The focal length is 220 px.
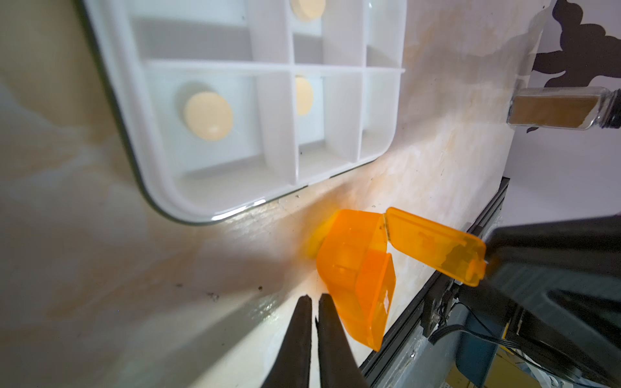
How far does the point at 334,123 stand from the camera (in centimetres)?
8.2

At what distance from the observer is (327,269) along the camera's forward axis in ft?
0.315

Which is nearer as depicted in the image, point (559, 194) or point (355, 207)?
point (355, 207)

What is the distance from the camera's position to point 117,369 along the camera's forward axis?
62 mm

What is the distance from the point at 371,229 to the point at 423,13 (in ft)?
0.381

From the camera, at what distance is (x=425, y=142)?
16.3 cm

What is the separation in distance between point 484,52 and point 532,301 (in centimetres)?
21.4

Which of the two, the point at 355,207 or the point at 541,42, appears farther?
the point at 541,42

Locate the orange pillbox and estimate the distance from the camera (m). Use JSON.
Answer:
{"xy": [356, 268], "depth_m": 0.090}

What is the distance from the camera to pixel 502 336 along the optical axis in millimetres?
261

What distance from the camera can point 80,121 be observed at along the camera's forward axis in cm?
4.5

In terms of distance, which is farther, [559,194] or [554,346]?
[559,194]

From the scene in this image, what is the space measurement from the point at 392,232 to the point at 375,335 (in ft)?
0.150

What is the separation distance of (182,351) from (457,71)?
9.04 inches

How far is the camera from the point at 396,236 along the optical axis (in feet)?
0.338

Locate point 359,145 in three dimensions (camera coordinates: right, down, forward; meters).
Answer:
(0.017, -0.015, 0.078)

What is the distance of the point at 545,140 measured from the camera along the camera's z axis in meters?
0.438

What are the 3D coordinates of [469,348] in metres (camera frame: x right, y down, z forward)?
(0.424, 0.404, 0.583)
